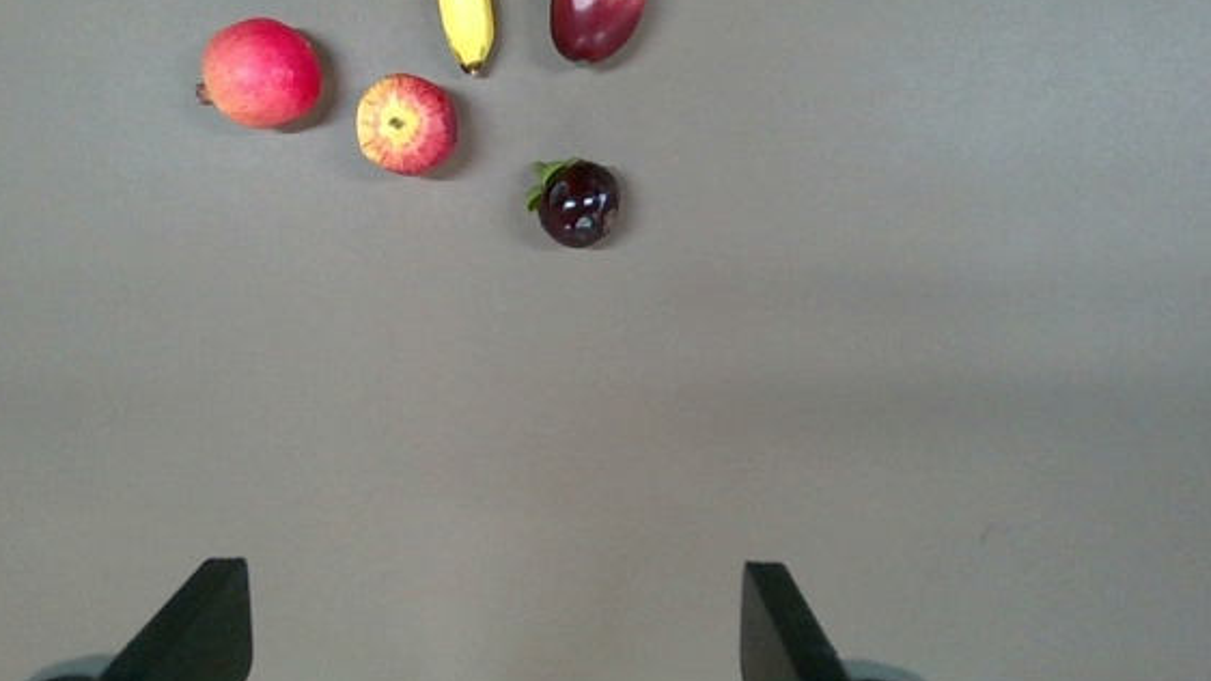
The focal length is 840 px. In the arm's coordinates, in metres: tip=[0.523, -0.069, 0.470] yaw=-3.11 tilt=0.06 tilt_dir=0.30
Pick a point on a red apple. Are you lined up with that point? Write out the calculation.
Red apple: at (408, 128)
Going straight down, the gripper lands at: (573, 305)
Error right in the image ≈ -0.107 m
Error up in the image ≈ 0.129 m
Image right, in the arm's axes = (cos(yaw), sin(yaw)) = (cos(-3.11), sin(-3.11)) = (-1.000, -0.032)
Image up, in the arm's axes = (-sin(yaw), cos(yaw)) = (0.032, -1.000)
Move = error right * image right + error up * image up = -0.107 * (-1.000, -0.032) + 0.129 * (0.032, -1.000) = (0.111, -0.126) m
New position = tip + move = (0.523, -0.069) + (0.111, -0.126) = (0.634, -0.195) m
Length of the move = sqrt(0.111^2 + (-0.126)^2) = 0.168 m
Lined up (within 0.02 m)? 0.168 >= 0.02, so no
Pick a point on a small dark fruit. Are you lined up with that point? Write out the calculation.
Small dark fruit: at (576, 195)
Going straight down, the gripper lands at: (573, 305)
Error right in the image ≈ 0.005 m
Error up in the image ≈ 0.083 m
Image right, in the arm's axes = (cos(yaw), sin(yaw)) = (cos(-3.11), sin(-3.11)) = (-1.000, -0.032)
Image up, in the arm's axes = (-sin(yaw), cos(yaw)) = (0.032, -1.000)
Move = error right * image right + error up * image up = 0.005 * (-1.000, -0.032) + 0.083 * (0.032, -1.000) = (-0.002, -0.083) m
New position = tip + move = (0.523, -0.069) + (-0.002, -0.083) = (0.521, -0.152) m
Length of the move = sqrt((-0.002)^2 + (-0.083)^2) = 0.083 m
Lined up (within 0.02 m)? 0.083 >= 0.02, so no
